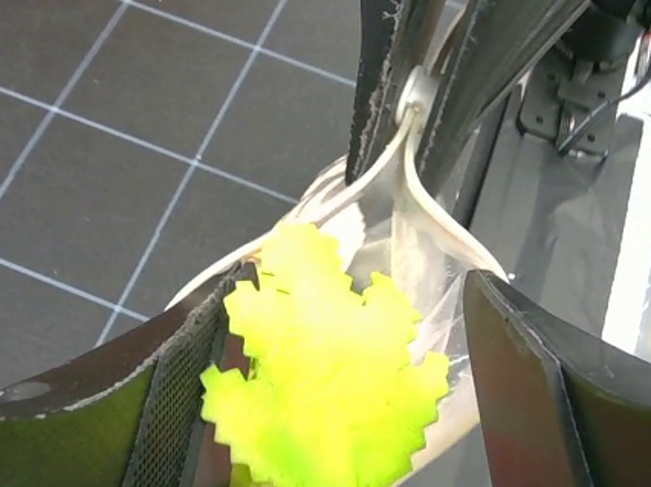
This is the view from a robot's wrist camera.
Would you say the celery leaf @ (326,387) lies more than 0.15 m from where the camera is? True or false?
false
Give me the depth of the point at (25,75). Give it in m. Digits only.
0.436
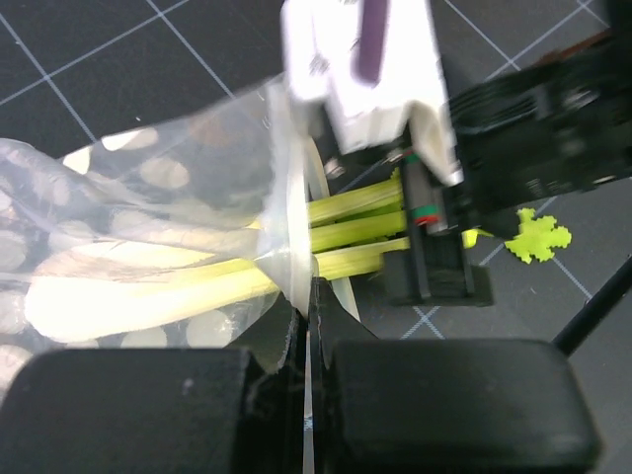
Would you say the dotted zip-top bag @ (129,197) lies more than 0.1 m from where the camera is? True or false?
true
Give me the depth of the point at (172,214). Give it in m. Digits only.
0.293
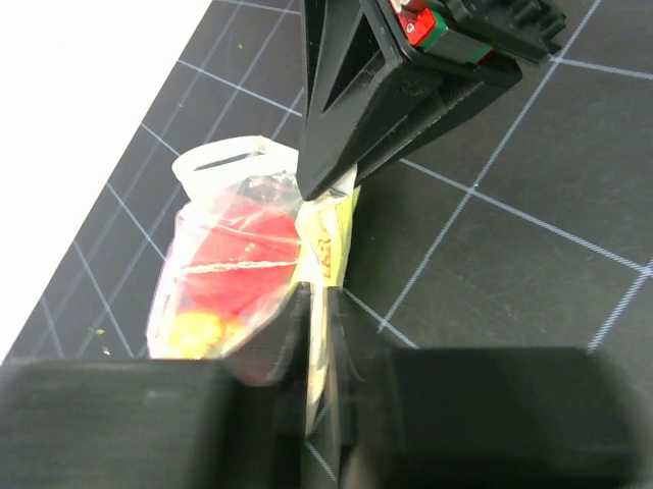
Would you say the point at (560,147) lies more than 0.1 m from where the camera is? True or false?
true
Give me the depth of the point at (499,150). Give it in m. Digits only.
0.268
